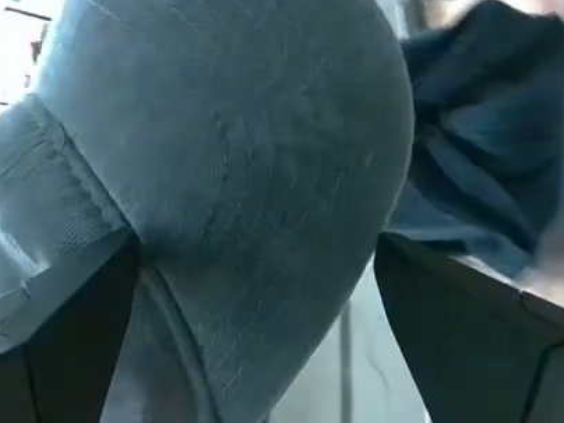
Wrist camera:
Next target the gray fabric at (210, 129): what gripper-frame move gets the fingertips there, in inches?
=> Left 0.5 inches, up 1.1 inches, forward 0.4 inches.
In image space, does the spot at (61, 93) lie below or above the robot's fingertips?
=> Above.
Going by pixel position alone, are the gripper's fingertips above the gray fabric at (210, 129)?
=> No.
